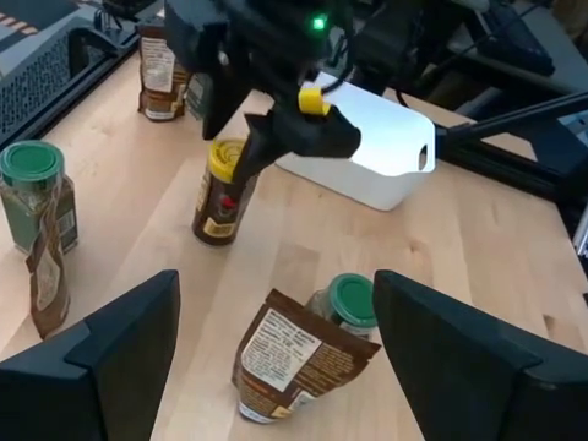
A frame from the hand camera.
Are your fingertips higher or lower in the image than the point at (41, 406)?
higher

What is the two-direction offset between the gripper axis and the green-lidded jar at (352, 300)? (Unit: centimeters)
right by 7.0, down by 9.1

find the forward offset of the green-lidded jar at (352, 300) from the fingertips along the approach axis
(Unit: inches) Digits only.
5.9

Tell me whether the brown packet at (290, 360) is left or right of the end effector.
right

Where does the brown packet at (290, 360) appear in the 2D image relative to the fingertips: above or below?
below

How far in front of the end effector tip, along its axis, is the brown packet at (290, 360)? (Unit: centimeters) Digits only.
12.9

